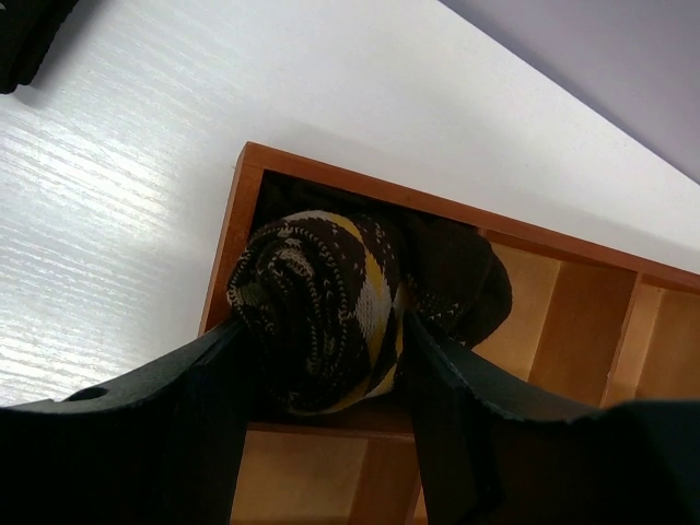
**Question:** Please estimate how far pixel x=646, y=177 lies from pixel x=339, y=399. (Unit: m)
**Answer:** 0.232 m

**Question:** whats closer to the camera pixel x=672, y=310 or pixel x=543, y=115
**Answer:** Pixel x=543, y=115

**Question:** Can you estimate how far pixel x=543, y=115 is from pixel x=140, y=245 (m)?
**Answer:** 0.199 m

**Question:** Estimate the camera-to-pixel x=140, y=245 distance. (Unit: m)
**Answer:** 0.166 m

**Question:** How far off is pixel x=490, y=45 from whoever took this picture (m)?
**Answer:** 0.203 m

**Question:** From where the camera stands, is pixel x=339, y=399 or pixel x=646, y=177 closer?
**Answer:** Pixel x=339, y=399

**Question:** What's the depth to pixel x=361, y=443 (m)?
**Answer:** 0.205 m

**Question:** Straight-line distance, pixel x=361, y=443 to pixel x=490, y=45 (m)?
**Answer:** 0.200 m

